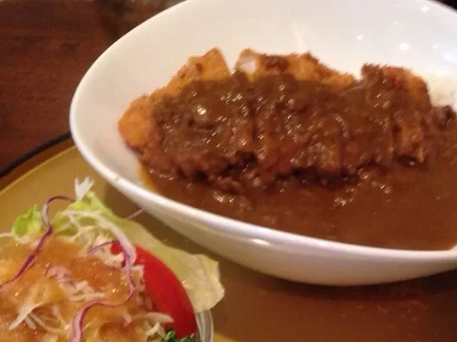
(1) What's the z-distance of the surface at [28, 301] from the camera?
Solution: about 40.4 cm
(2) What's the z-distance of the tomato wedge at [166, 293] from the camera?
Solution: about 43.4 cm
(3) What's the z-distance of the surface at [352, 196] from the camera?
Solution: about 51.7 cm
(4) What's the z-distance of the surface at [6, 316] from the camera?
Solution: about 40.4 cm
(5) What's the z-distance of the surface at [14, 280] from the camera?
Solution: about 40.9 cm
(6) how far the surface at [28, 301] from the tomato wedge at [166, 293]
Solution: about 6.1 cm
